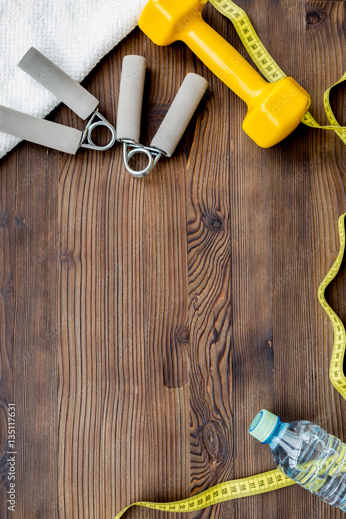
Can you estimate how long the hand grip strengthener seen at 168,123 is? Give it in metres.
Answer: 0.126 metres.
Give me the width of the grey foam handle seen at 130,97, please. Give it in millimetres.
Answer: 25 millimetres.
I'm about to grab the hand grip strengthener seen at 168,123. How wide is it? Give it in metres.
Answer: 0.078 metres.
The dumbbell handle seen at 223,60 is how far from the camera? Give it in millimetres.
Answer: 559 millimetres.
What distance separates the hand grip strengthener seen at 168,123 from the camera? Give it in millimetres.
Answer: 563 millimetres.
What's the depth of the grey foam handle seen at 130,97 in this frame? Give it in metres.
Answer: 0.564 metres.
